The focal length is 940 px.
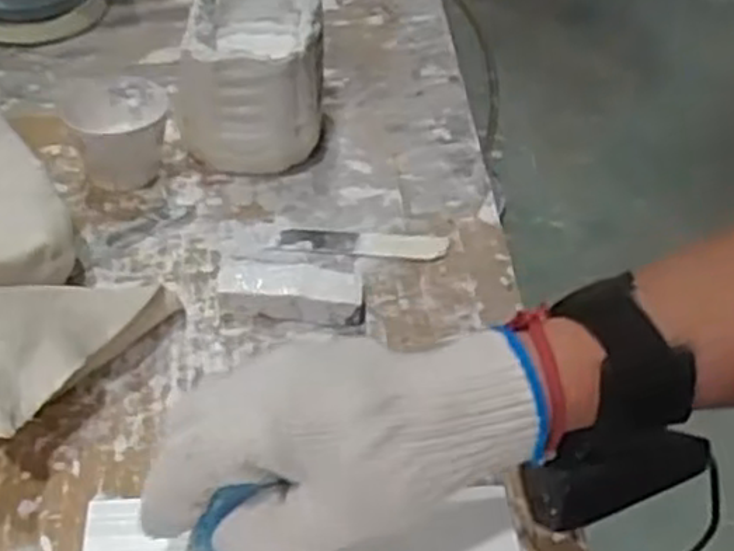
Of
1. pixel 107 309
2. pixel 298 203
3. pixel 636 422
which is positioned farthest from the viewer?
pixel 298 203

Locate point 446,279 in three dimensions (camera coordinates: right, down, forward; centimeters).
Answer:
(4.3, 0.3, 52.8)

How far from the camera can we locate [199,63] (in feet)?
1.765

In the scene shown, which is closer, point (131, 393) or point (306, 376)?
point (306, 376)

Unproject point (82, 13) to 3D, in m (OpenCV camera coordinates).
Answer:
(-0.229, -0.209, 0.760)

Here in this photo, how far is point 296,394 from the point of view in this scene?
30.9cm

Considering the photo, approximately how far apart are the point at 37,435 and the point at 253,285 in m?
0.133

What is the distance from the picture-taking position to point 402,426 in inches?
12.24

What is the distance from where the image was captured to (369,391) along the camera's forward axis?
0.315 meters

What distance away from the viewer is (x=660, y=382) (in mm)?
340

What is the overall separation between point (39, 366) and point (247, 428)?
0.486 ft

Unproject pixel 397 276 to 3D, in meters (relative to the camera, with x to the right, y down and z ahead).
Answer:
(0.016, 0.002, 0.527)

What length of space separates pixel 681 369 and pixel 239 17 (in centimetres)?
40.0

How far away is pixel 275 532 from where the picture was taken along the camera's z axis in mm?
323

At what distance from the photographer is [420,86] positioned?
0.703 metres

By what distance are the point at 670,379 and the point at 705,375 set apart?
0.013 m

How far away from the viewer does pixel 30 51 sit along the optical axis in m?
0.725

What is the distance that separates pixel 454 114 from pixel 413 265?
0.580 feet

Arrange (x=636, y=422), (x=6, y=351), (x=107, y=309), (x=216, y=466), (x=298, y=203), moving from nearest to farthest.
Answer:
(x=216, y=466) → (x=636, y=422) → (x=6, y=351) → (x=107, y=309) → (x=298, y=203)

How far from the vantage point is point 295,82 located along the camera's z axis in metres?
0.548

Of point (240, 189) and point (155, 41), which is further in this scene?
point (155, 41)

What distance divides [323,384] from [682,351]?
12.5 centimetres

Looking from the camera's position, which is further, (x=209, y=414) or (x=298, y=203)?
(x=298, y=203)
